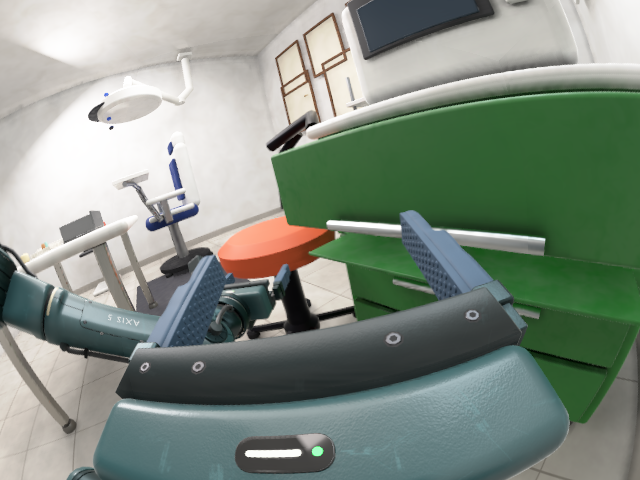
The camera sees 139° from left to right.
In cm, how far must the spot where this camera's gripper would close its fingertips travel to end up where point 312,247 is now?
68.4

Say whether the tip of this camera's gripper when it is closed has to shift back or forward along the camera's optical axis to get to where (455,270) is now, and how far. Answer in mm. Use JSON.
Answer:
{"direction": "back", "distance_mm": 62}

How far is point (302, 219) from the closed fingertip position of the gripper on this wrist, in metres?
0.45

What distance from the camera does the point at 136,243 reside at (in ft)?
10.53

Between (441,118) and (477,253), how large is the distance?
289 mm

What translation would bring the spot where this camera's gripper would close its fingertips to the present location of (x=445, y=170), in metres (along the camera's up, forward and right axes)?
(0.093, 0.148, 0.166)

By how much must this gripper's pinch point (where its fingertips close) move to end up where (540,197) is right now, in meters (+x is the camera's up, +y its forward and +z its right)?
(0.051, 0.062, 0.247)

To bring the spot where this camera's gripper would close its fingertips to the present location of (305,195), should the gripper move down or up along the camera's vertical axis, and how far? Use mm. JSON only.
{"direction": "up", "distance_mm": 100}

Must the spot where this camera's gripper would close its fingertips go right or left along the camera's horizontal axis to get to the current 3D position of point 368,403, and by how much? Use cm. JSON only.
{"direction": "right", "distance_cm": 1.6}

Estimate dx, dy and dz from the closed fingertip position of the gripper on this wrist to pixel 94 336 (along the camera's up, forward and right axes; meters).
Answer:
(-0.095, 0.038, -0.227)

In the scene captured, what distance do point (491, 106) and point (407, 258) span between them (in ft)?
1.12

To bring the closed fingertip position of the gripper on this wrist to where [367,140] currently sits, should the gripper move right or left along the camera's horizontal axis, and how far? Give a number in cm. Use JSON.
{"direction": "right", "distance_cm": 7.9}

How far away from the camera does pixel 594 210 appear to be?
16.5 cm

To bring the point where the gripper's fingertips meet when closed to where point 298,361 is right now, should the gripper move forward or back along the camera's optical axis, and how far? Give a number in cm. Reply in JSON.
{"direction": "back", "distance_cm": 9.6}

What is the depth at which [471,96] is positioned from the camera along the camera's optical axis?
0.36 meters

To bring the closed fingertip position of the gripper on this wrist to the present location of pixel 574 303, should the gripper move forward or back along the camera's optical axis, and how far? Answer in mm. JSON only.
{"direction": "forward", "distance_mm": 77}

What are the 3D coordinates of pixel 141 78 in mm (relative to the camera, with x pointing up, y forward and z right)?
(2464, 2853, -2723)

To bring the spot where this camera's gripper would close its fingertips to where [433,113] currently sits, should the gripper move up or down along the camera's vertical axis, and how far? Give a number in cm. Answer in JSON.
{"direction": "up", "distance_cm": 16.2}

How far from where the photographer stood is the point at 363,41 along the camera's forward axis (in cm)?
52.4

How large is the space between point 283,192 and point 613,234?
625 mm
